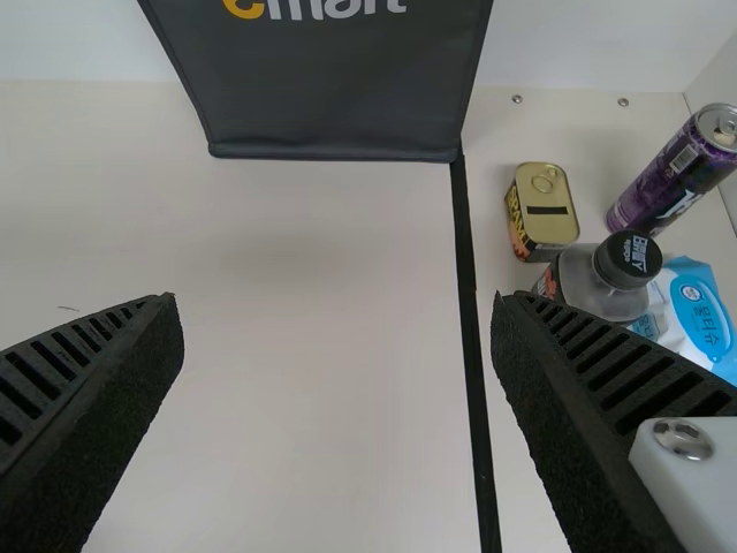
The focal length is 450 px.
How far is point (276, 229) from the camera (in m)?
0.50
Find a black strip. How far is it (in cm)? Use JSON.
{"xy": [487, 509], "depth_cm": 38.9}
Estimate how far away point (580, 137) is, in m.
0.57
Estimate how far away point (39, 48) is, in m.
0.55
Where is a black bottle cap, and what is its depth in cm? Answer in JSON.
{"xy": [628, 259], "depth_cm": 30.4}
